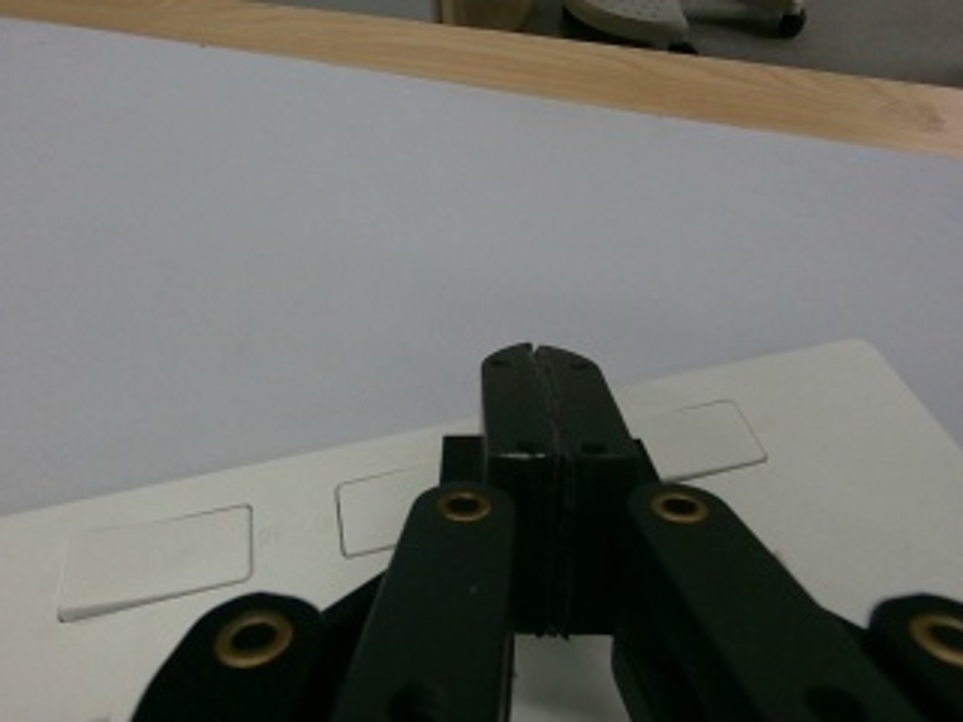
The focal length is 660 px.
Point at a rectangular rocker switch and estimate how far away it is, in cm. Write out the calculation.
Location: (157, 558)
Edge pixels: (61, 578), (251, 548)
Size in the image = √((251 − 61)² + (578 − 548)²) = 192 px
True size ≈ 3.0 cm
Depth = focal length × true size ÷ size in the image = 660 × 3.0 ÷ 192 = 10.3 cm
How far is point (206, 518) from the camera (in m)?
0.108
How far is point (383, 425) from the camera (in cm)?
15.0
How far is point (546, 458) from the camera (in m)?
0.075
